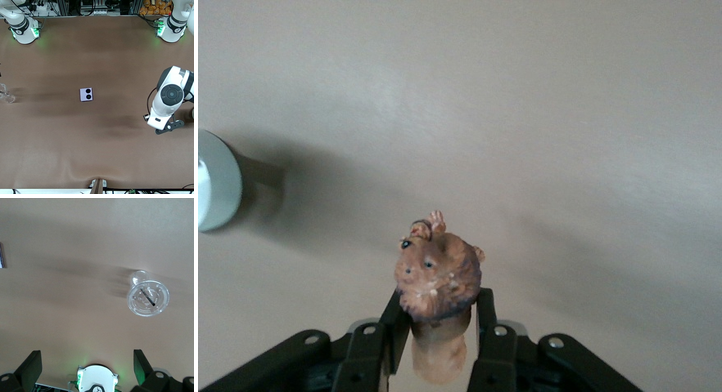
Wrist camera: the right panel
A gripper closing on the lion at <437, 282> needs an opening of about 3.0 centimetres.
